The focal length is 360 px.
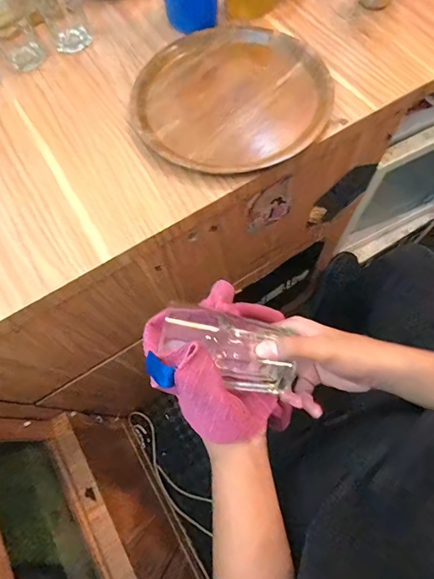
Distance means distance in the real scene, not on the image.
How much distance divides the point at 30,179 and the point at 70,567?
71.9 centimetres

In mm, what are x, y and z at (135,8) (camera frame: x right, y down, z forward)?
(-150, -516, 654)

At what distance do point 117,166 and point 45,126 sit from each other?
14.8 centimetres

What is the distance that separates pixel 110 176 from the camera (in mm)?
506

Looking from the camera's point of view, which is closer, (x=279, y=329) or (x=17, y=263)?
(x=279, y=329)

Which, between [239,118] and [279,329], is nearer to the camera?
[279,329]

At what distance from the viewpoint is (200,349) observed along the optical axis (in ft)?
1.009

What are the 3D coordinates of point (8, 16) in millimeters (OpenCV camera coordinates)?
(-323, -423, 553)

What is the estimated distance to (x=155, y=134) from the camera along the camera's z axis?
1.697 feet

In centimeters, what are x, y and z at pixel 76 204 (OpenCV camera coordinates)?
(-19.4, -11.7, 49.1)

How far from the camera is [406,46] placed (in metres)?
0.567

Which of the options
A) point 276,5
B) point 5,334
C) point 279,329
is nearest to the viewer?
point 279,329

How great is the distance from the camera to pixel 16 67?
0.591 meters

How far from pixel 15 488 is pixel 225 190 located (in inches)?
28.42

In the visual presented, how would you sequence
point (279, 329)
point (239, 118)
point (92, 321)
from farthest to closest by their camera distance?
point (92, 321)
point (239, 118)
point (279, 329)

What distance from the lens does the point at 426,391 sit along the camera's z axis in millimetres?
343

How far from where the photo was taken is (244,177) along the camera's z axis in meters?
0.489

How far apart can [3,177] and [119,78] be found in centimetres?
24.6

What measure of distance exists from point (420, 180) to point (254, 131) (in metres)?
1.354

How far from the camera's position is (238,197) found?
20.06 inches

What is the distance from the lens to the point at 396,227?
3.807 feet

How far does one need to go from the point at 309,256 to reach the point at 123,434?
2.777 ft
